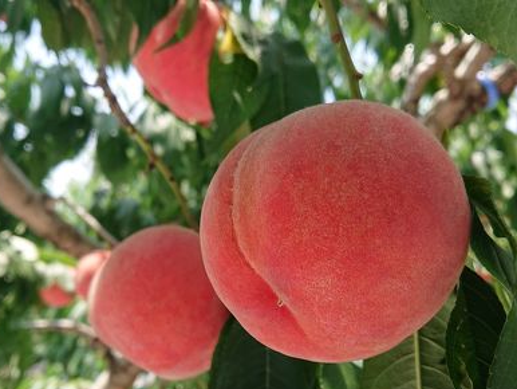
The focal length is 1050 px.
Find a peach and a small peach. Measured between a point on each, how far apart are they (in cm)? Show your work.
Peach: at (335, 230), depth ≈ 32.2 cm
Small peach: at (158, 303), depth ≈ 46.9 cm
Offset across the image ≈ 7.6 cm
Depth offset = 46.9 - 32.2 = 14.7 cm
Total distance = √(offset across the image² + depth offset²) = √(7.6² + 14.7²) = 16.5 cm
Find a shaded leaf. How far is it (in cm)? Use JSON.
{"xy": [473, 334], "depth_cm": 34.4}
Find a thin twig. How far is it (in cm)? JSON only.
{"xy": [90, 220], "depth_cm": 65.1}
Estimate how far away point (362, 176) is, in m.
0.324
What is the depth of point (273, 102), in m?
0.448
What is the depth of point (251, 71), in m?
0.457
